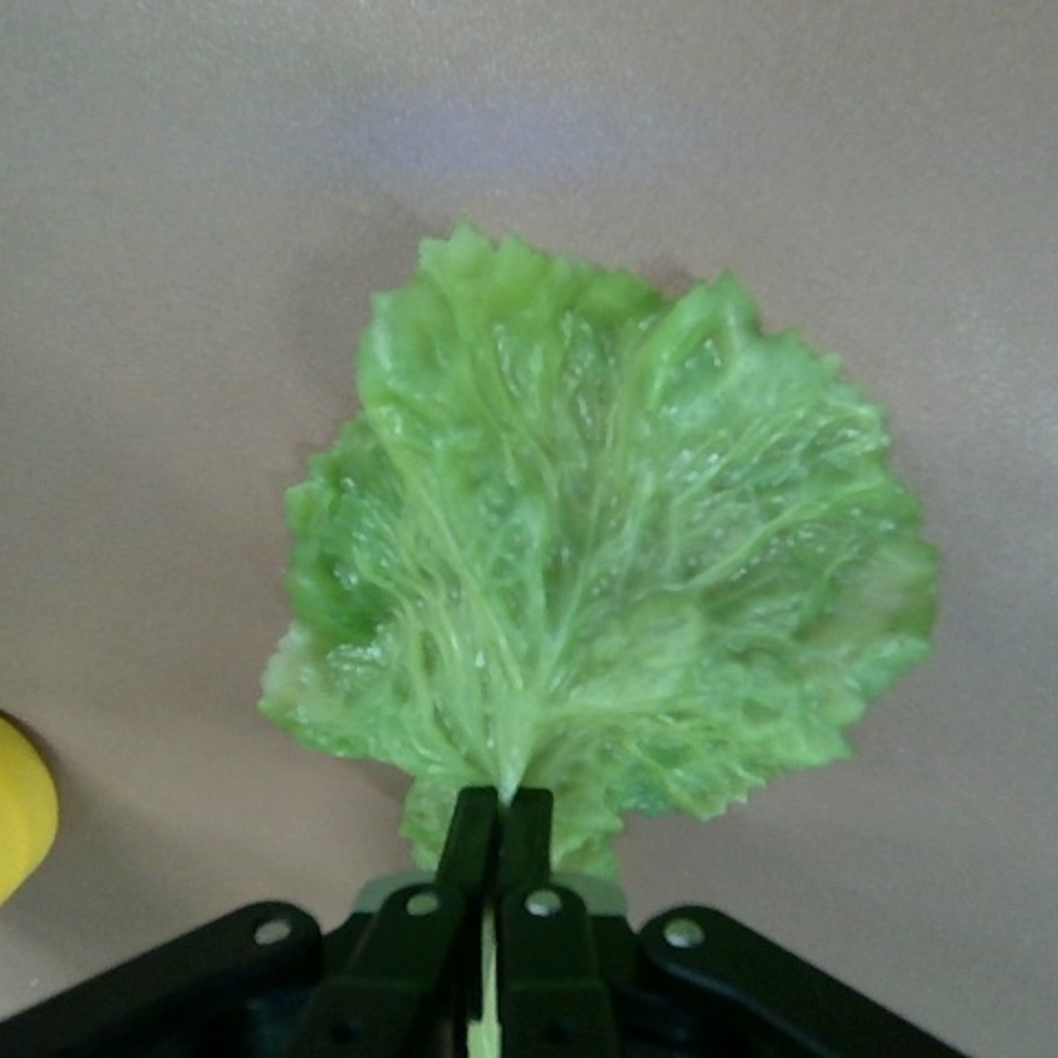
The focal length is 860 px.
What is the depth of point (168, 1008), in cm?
9.7
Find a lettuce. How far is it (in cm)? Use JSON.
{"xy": [596, 587], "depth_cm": 14.5}
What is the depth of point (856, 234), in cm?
14.5
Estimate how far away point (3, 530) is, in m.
0.170
